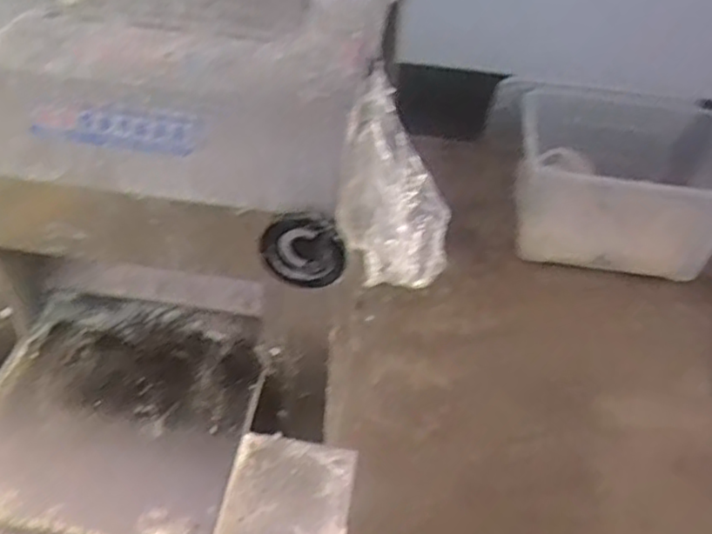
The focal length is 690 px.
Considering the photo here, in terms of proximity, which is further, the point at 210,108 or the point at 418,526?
the point at 418,526

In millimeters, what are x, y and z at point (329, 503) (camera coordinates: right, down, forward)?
(-32, 287, 840)

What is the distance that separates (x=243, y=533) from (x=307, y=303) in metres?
0.29

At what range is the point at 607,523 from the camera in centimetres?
167.9

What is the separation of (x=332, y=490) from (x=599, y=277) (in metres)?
1.70

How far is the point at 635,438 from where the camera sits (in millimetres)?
1796

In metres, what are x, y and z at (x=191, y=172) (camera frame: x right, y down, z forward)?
(-0.185, -0.106, 0.778)

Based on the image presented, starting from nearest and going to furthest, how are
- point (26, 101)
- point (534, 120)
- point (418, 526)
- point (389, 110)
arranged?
1. point (26, 101)
2. point (389, 110)
3. point (418, 526)
4. point (534, 120)

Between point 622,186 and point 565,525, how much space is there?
3.420 feet

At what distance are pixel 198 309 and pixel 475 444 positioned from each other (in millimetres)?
975

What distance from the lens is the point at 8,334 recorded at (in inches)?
38.26

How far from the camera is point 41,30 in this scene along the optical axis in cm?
85.7

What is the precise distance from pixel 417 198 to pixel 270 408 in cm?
43.6

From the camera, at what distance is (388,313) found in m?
2.30

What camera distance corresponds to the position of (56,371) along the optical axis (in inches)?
38.04

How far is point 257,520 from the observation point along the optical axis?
822mm

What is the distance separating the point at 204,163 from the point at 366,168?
1.603 ft

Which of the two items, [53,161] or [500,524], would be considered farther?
[500,524]

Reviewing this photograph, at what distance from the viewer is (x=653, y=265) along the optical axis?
95.94 inches

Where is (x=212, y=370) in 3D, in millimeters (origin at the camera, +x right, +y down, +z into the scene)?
(-214, 154, 1038)

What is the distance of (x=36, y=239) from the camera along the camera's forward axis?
87.9 centimetres

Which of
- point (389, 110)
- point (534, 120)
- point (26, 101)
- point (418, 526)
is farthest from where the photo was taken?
point (534, 120)
